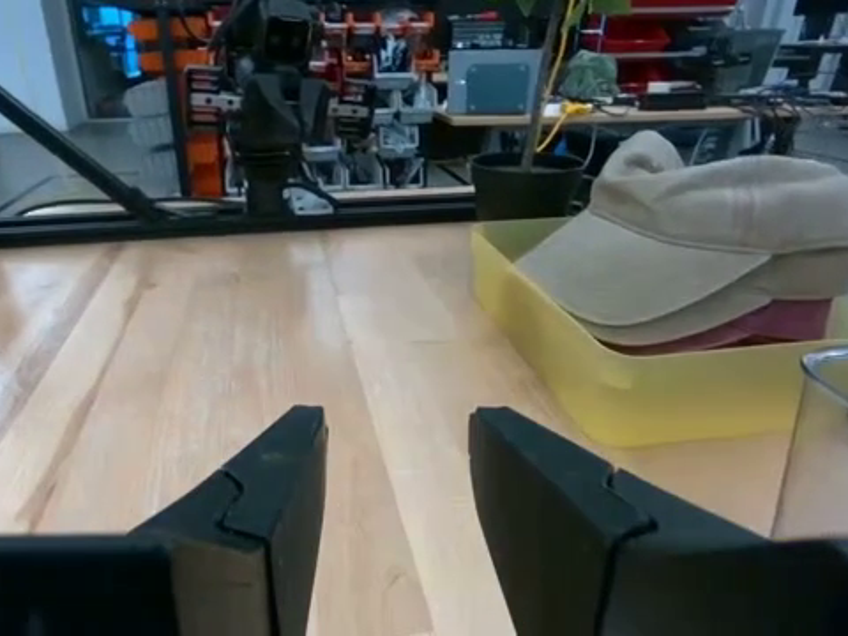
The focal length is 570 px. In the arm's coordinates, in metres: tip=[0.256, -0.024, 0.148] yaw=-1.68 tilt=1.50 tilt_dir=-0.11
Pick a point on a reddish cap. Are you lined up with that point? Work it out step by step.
Reddish cap: pixel (772, 325)
Where the gripper would land if lowered vertically: below the image
Offset right in the image ≈ 0.265 m
Offset up in the image ≈ 0.245 m
Image right, in the arm's axes = (cos(yaw), sin(yaw)) = (cos(-1.68), sin(-1.68)) = (-0.109, -0.994)
Image up, in the arm's axes = (-sin(yaw), cos(yaw)) = (0.994, -0.109)
Move = offset right * image right + offset up * image up = 0.265 * (-0.109, -0.994) + 0.245 * (0.994, -0.109) = (0.215, -0.290) m
New position = tip + move = (0.256, -0.024) + (0.215, -0.290) = (0.471, -0.314) m
Distance to move = sqrt(0.215^2 + (-0.290)^2) = 0.361 m
Lined up (within 0.02 m)? 0.361 >= 0.02, so no
